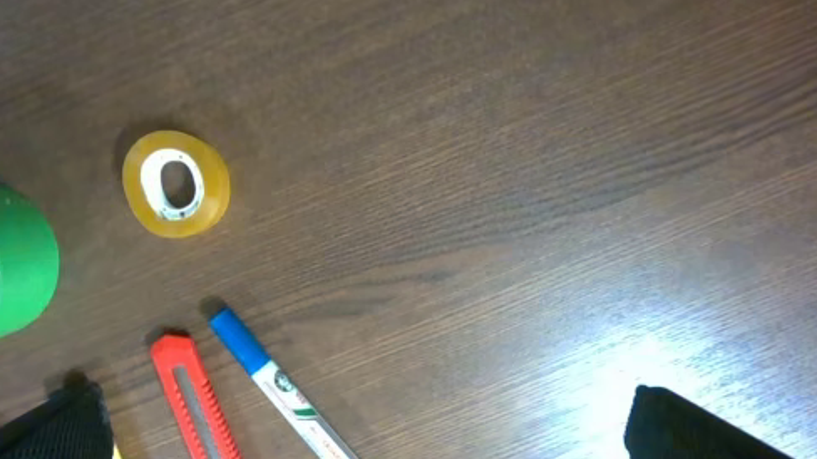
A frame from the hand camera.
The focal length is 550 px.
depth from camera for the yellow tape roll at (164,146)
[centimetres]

~28.7 centimetres

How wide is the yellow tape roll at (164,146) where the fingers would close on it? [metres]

~0.055 metres

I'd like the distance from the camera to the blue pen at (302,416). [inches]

~11.9 inches

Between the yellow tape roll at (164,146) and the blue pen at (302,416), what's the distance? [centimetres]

~16.5 centimetres

